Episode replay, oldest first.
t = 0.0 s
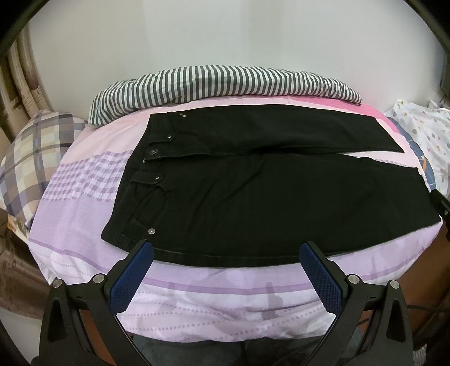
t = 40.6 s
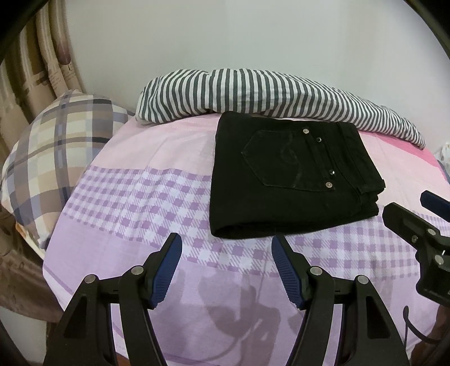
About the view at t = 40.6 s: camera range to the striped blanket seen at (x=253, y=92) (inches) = 12.9
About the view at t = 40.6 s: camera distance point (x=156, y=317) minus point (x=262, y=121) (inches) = -5.3
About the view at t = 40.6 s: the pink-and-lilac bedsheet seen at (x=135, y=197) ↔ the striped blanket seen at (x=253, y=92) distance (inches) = 12.3
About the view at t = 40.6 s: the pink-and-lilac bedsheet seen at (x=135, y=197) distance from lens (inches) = 10.1
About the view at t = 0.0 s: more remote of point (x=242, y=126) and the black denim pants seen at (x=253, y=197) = point (x=242, y=126)
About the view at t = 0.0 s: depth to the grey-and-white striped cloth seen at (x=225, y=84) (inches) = 16.8
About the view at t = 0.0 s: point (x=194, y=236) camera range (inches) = 8.5
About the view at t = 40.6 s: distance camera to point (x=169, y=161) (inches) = 11.9
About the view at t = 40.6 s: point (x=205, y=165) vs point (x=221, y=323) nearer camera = point (x=221, y=323)
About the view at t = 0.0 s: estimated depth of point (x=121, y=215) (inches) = 9.3
